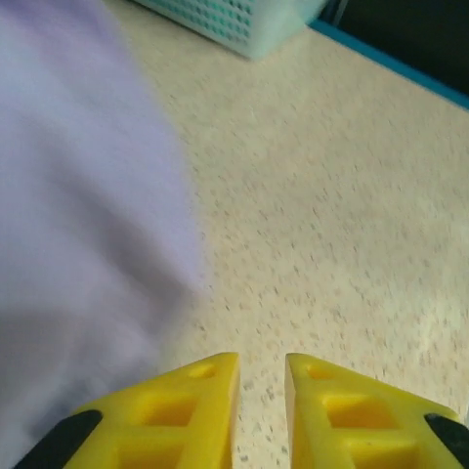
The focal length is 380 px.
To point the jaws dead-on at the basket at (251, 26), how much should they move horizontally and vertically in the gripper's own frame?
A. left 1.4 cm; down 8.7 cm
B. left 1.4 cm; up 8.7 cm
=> B.
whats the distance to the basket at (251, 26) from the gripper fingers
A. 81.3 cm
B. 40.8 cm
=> B.
